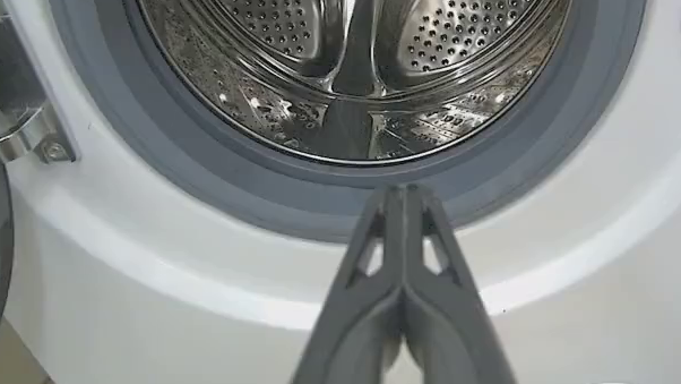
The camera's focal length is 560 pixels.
Input: is point (178, 340) more distant from the lens than point (8, 224)
Output: yes
Input: Which of point (102, 111) and point (154, 327) is at the greater distance from the camera?
Output: point (154, 327)
Input: I'd like the distance from the camera to point (276, 276). Measure in cm. Just the number.
Output: 45.8
Input: What's the range from the camera to point (639, 265), in cm? Just the number.
Output: 38.5
Input: Give me the range from the camera to point (158, 167). Measure in cm. Just the number.
Output: 39.8
Input: So how far is point (8, 224) from point (102, 111), in cm? Just the number.
Output: 9.4
